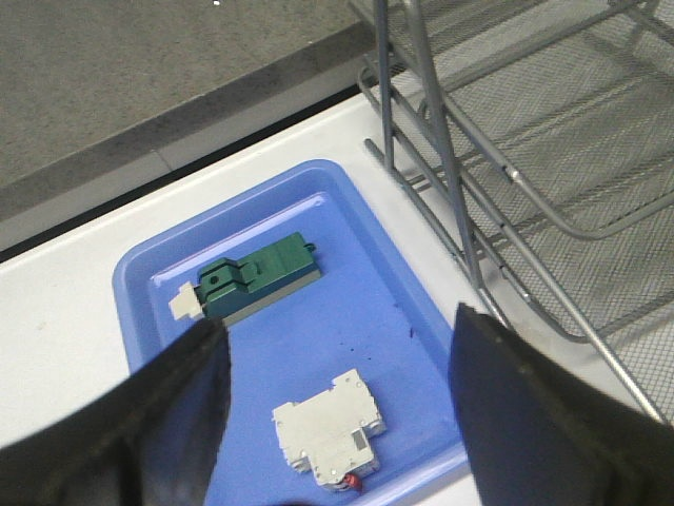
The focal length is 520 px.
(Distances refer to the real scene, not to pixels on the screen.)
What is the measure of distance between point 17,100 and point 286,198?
358mm

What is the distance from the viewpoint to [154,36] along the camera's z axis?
644mm

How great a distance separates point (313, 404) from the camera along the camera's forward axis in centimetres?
39.5

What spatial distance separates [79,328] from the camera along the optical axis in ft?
1.754

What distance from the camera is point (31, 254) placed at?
0.609 m

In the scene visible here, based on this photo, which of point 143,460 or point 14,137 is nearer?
point 143,460

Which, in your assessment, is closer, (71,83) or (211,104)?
(211,104)

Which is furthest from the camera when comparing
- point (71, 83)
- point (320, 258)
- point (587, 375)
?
point (71, 83)

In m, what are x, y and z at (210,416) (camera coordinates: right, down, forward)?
(-0.024, 0.036, 0.099)

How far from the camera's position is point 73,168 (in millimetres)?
558

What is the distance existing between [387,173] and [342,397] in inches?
10.19

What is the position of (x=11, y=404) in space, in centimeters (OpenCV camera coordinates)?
(-31.5, 16.8, 50.2)

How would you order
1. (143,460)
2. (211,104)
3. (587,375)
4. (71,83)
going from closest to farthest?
1. (143,460)
2. (587,375)
3. (211,104)
4. (71,83)

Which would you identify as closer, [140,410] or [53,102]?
[140,410]

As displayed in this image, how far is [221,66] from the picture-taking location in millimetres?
578

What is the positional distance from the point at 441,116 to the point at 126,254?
14.19 inches

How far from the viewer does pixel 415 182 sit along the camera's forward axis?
529mm

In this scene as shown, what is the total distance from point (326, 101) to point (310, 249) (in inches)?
9.17

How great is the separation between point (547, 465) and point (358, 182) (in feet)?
1.628

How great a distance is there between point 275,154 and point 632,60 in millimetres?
402

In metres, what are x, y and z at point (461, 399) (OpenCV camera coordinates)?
(0.027, 0.037, 0.112)

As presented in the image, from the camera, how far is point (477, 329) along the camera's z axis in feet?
0.341

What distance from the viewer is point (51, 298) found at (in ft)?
1.851
